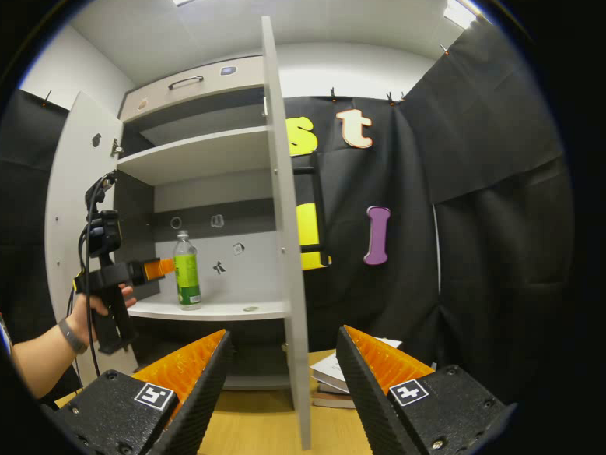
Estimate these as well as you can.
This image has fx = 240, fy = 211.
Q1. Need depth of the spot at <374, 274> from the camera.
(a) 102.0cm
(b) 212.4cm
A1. a

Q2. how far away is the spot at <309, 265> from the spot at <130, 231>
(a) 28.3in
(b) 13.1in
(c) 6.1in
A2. a

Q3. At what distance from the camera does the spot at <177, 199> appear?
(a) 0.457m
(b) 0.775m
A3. b

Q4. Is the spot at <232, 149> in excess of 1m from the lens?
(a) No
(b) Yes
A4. a

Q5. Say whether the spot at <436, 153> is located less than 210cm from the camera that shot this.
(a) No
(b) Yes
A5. b

